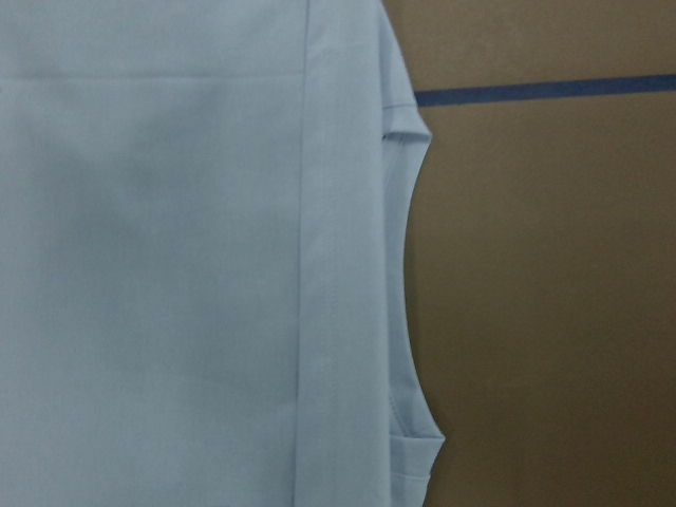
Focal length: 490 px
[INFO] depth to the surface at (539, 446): 236 millimeters
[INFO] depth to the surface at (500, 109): 273 millimeters
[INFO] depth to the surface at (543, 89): 273 millimeters
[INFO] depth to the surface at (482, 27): 284 millimeters
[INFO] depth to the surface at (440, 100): 276 millimeters
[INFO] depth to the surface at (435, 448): 237 millimeters
